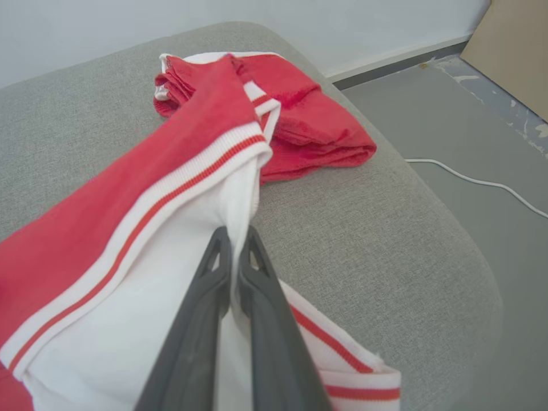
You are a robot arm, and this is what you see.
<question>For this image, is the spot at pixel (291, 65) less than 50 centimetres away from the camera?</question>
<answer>Yep.</answer>
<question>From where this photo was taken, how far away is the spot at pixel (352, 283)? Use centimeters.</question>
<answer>Around 21.5 centimetres.</answer>
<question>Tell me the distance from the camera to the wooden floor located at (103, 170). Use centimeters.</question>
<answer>This photo doesn't show any wooden floor.</answer>
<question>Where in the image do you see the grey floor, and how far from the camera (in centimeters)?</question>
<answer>(507, 143), 78.7 centimetres</answer>
